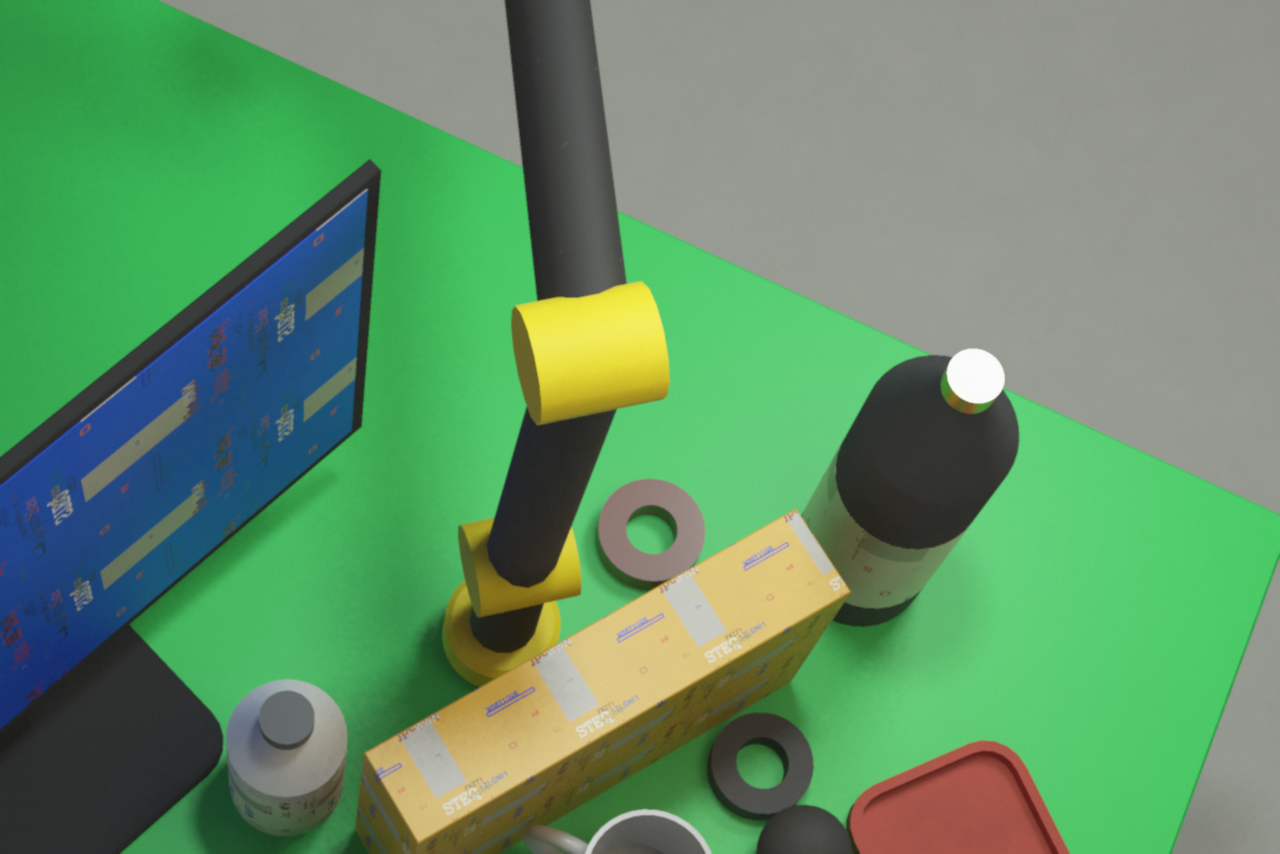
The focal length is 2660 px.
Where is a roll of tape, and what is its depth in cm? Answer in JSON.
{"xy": [776, 740], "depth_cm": 160.4}
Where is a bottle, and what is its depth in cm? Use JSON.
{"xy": [286, 757], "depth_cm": 145.4}
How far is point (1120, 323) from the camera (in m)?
2.527
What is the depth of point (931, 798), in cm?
162.0
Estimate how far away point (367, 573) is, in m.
1.629
